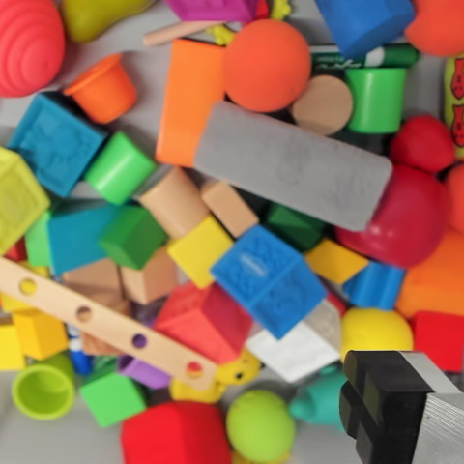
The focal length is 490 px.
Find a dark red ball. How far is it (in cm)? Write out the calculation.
Position in the image: (401, 217)
Edges: (367, 255), (440, 183)
Span in pixels = sqrt((440 - 367)**2 + (255 - 183)**2) = 103 px
Actual span ~ 7.3 cm
Depth = focal length * actual span / span in pixels = 490 * 7.3 / 103 = 34.7 cm
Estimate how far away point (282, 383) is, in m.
0.465
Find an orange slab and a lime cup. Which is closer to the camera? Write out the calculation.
Orange slab: at (187, 101), depth ~ 37.2 cm
Lime cup: at (43, 391), depth ~ 46.6 cm
Compare the depths: 37.2 < 46.6
Answer: orange slab
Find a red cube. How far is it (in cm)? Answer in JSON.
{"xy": [204, 320], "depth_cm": 37.5}
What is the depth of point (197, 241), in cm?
38.4
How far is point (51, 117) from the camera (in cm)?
35.0
